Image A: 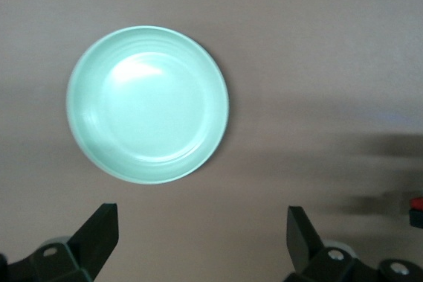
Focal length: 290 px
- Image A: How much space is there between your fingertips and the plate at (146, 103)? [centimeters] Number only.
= 24.1
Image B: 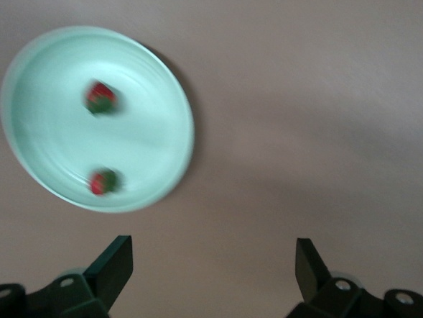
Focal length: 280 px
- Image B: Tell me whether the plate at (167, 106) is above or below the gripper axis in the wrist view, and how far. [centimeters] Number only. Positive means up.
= +9.6
